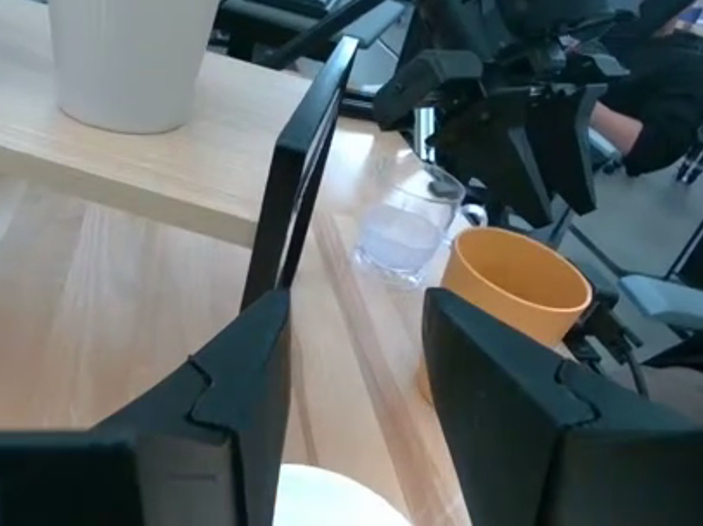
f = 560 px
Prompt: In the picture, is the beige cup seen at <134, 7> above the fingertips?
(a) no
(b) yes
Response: b

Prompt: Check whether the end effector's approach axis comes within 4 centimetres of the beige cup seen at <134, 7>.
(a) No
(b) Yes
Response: a

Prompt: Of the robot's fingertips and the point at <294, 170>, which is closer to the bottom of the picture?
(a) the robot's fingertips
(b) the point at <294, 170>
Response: a

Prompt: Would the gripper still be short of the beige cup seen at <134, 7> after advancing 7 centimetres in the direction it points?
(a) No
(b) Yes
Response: b

